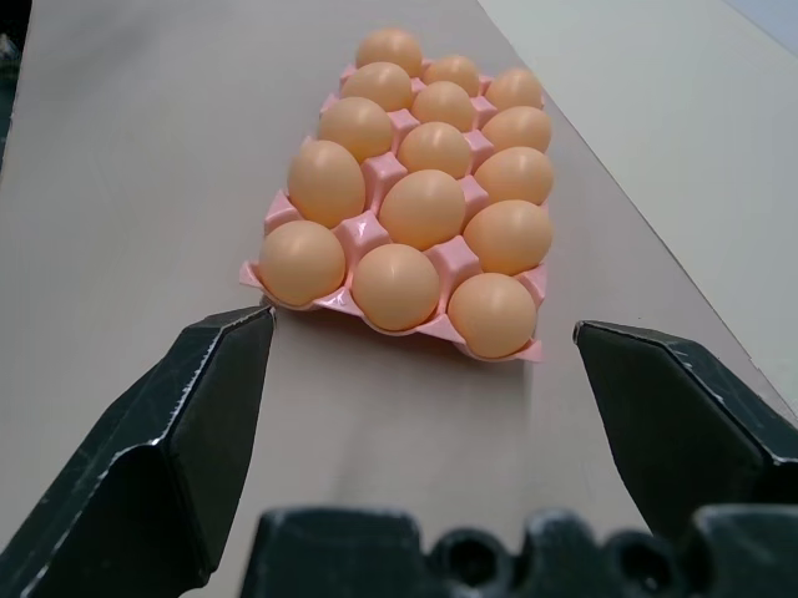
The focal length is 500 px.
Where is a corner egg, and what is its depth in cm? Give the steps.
Position in the image: (303, 262)
Edge pixels: (262, 281), (338, 243)
Apparent size = √((338 − 262)² + (281 − 243)²) = 85 px
Real size ≈ 3.6 cm
Distance from the camera = focal length × real size ÷ apparent size = 500 × 3.6 ÷ 85 = 21.2 cm
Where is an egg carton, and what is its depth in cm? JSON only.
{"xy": [362, 233], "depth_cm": 23.2}
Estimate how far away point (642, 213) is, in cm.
33.3
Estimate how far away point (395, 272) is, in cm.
20.8
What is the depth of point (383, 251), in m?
0.217
